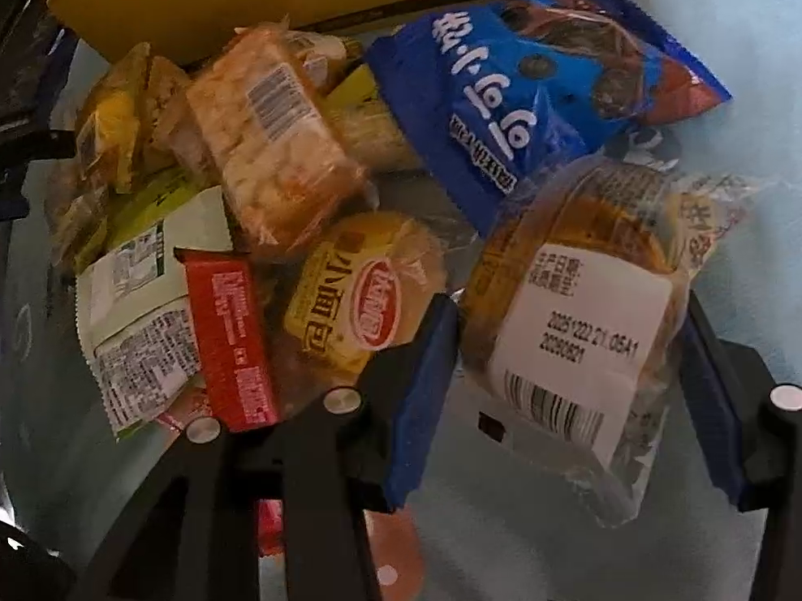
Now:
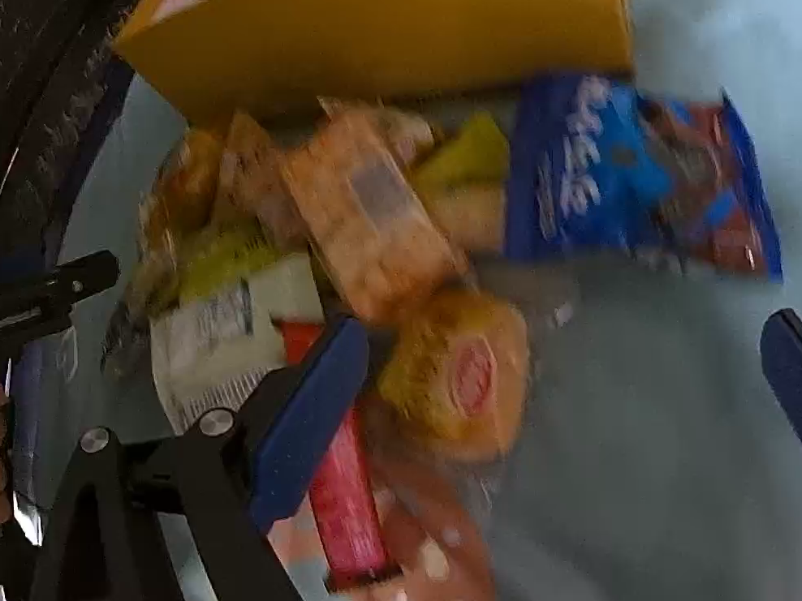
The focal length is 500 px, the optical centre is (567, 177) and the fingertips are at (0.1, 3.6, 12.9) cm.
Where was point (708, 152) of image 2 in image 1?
[628, 36]
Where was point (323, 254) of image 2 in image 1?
[223, 177]
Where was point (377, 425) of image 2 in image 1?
[293, 369]
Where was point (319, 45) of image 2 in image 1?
out of view
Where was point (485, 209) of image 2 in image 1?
[394, 120]
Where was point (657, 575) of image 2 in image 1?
[600, 538]
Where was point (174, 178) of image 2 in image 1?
[95, 123]
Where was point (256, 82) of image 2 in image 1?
[173, 20]
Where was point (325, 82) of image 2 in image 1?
[241, 12]
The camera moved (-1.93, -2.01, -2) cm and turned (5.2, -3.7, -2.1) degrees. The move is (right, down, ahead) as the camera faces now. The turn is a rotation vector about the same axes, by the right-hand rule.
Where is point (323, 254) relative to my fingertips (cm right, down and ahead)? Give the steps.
Same point in image 1: (223, 177)
Lens distortion: too large to triangulate
Estimated depth ~ 17.1 cm
Right of the camera ~ -9.2 cm
Down from the camera ~ 2.9 cm
Offset = (right, down, depth) - fingertips = (-9.2, 2.9, 17.1) - (0.1, 3.6, 12.9) = (-9.3, -0.7, 4.2) cm
Between the fingers? no
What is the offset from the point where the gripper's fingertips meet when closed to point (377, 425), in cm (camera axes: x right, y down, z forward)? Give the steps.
Same point in image 1: (293, 369)
Lens distortion: too large to triangulate
Estimated depth ~ 17.0 cm
Right of the camera ~ -7.6 cm
Down from the camera ~ 9.8 cm
Offset = (right, down, depth) - fingertips = (-7.6, 9.8, 17.0) - (0.1, 3.6, 12.9) = (-7.7, 6.2, 4.1) cm
Between the fingers? no
